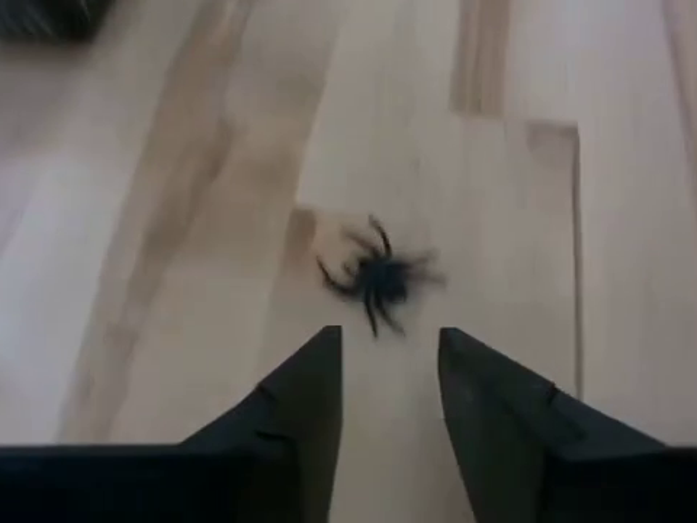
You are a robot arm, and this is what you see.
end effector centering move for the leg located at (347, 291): 0.011 m to the left, 0.002 m up.
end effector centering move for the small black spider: 0.001 m to the left, 0.006 m up.
